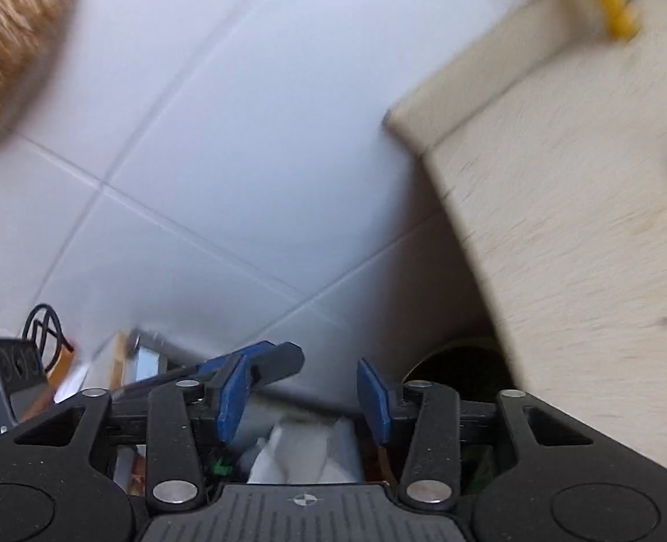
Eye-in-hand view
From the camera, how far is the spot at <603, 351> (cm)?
17.3 cm
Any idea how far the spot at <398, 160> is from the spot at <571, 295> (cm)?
20.3 cm
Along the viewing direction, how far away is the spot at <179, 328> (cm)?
49.5 cm
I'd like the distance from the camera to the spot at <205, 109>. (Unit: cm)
30.1 cm
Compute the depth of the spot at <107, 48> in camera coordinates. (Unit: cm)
24.7 cm
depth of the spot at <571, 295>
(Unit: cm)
19.8 cm
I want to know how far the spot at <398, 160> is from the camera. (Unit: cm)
35.7 cm
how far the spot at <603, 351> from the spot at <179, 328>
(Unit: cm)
45.1 cm
